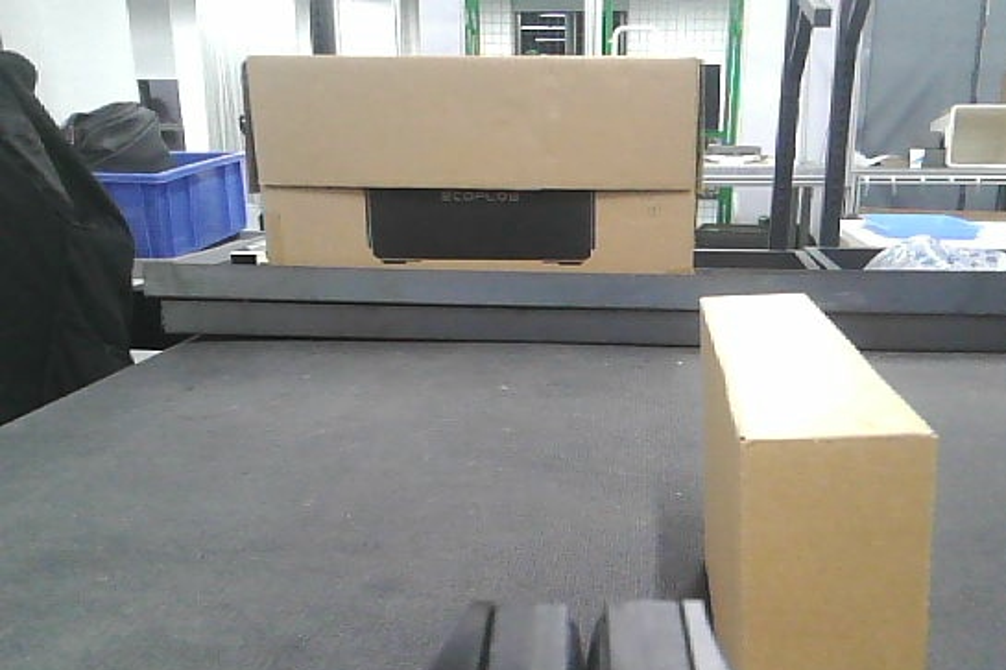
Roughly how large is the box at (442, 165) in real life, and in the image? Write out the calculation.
True span ~ 45.5 cm
Edge pixels: (259, 165), (698, 165)
Apparent span = 698 - 259 = 439 px
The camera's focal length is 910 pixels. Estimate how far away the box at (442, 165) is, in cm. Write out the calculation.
Depth = focal length * true span / apparent span = 910 * 45.5 / 439 = 94.3 cm
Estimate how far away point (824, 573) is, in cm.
26.1
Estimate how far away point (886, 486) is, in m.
0.254
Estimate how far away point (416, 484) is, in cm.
61.0
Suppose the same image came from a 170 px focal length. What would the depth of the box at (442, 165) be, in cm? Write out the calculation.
Depth = focal length * true span / apparent span = 170 * 45.5 / 439 = 17.6 cm
